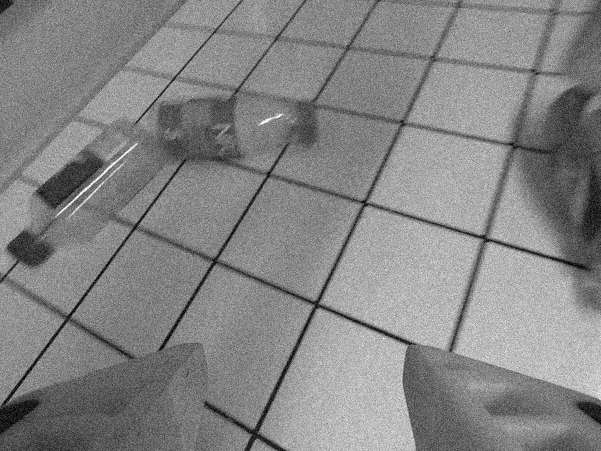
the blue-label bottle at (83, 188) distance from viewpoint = 13.1 in
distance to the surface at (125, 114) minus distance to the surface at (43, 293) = 4.5 in
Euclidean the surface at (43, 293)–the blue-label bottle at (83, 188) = 4.3 in
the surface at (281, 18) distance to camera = 19.7 in
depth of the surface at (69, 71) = 19.1 in
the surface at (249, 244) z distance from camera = 13.0 in
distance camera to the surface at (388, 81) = 15.6 in
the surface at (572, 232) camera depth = 10.9 in
